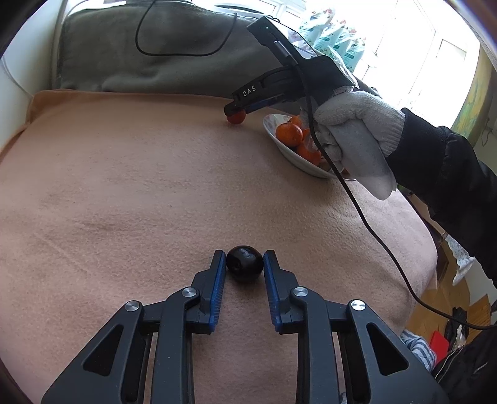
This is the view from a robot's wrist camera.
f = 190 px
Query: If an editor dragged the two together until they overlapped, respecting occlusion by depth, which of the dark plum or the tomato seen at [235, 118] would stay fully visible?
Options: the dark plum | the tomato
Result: the dark plum
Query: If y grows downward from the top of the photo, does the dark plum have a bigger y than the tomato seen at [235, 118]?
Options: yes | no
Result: yes
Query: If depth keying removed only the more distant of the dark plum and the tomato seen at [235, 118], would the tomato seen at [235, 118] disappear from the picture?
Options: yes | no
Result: yes
